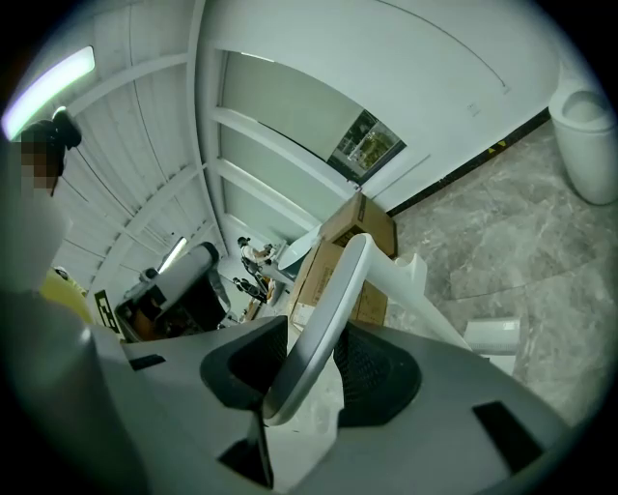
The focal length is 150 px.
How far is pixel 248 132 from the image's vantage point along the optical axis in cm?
130.6

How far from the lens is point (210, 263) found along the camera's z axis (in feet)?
0.403

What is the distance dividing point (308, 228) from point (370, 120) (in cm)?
166.8

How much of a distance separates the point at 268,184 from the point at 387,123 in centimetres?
174.0

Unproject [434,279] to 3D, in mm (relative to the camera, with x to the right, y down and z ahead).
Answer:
(765, 200, 733)

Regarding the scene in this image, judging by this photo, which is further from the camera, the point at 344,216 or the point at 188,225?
the point at 188,225

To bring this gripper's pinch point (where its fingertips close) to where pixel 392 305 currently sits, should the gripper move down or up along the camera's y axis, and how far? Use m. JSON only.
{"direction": "down", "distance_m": 0.351}

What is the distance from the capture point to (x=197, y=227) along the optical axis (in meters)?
3.045

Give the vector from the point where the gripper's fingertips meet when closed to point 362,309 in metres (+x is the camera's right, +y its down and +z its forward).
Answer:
(0.323, 0.321, 0.705)

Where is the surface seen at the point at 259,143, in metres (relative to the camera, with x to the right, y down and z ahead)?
(-0.627, -1.289, 1.544)

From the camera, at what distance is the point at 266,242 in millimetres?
3719

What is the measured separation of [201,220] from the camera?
3.065 m

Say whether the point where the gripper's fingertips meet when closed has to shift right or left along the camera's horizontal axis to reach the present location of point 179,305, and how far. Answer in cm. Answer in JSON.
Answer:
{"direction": "left", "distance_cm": 11.9}

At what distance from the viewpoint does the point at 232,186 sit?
2.458 m

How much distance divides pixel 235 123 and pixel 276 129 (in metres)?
0.486

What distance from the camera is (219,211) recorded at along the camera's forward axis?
10.377ft

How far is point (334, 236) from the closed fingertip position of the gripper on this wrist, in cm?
110.1

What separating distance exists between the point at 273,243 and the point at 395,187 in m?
3.095

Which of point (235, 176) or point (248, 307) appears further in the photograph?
point (248, 307)

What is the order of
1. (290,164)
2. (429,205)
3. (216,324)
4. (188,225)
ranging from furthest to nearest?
(188,225)
(290,164)
(429,205)
(216,324)

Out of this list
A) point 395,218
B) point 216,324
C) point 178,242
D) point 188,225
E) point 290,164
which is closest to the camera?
point 216,324

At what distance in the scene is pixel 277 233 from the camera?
3.216m

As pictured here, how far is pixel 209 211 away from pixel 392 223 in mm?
3598

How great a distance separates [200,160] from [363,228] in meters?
2.516

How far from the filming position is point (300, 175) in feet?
5.705

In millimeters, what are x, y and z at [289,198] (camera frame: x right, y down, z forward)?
(-316, -748, 2175)

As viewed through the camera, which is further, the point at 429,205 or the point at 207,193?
the point at 207,193
